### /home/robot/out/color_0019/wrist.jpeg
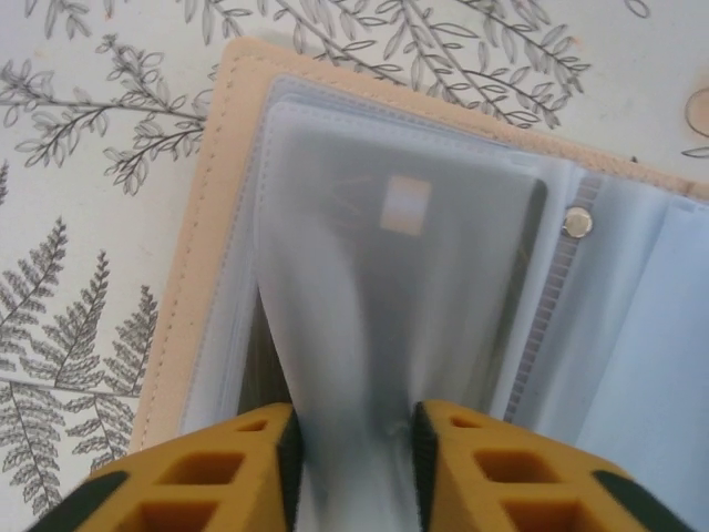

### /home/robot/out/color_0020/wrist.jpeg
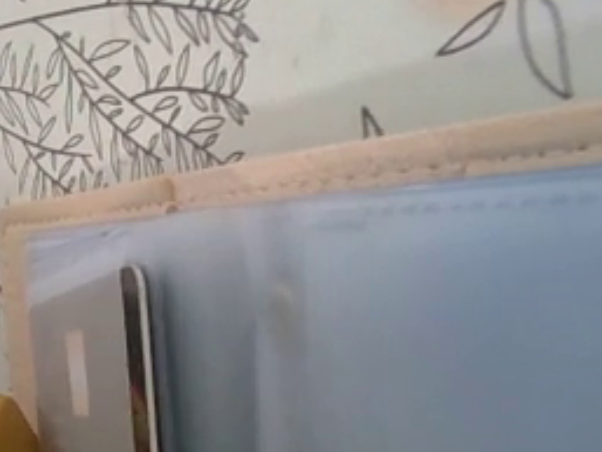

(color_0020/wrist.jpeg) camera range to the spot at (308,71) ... 10.7 centimetres
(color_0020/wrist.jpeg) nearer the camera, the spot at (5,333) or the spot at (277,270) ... The spot at (277,270)
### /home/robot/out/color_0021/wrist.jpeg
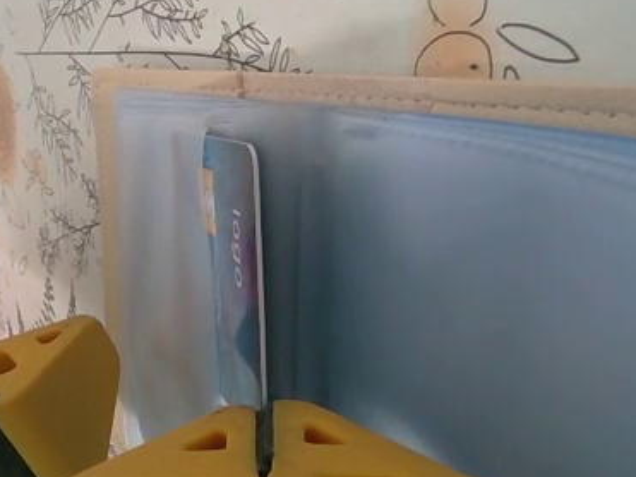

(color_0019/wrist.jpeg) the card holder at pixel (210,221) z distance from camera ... 10.1 centimetres
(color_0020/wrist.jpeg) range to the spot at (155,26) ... 12.5 centimetres
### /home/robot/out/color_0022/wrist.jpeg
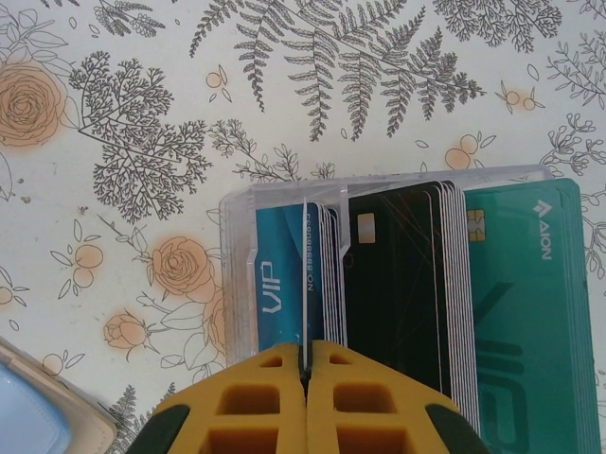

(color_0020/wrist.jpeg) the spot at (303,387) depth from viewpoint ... 10.2 centimetres
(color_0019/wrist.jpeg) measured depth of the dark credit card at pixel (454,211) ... 9.1 centimetres
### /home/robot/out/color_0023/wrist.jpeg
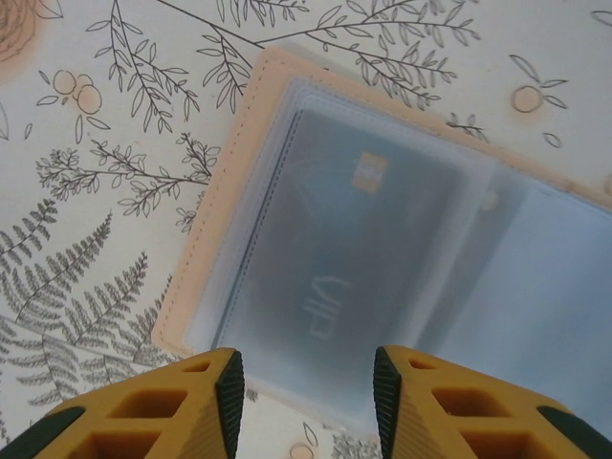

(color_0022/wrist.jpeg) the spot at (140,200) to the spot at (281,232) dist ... 8.1 centimetres
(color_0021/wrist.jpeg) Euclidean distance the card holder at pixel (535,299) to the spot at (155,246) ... 10.2 centimetres
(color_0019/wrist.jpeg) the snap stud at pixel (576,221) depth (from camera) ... 9.2 centimetres
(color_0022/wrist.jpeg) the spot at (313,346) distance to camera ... 8.7 centimetres
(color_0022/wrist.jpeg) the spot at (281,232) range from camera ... 13.6 centimetres
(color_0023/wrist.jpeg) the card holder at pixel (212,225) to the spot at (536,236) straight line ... 10.5 centimetres
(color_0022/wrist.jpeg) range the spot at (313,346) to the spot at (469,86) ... 16.2 centimetres
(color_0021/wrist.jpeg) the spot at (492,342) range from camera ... 9.4 centimetres
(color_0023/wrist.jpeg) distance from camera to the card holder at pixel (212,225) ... 12.8 centimetres
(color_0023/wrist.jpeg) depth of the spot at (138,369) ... 13.7 centimetres
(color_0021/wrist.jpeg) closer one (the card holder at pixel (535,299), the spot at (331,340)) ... The card holder at pixel (535,299)
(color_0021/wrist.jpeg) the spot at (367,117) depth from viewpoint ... 10.5 centimetres
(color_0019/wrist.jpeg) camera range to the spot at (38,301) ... 10.5 centimetres
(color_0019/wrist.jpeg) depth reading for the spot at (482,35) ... 9.4 centimetres
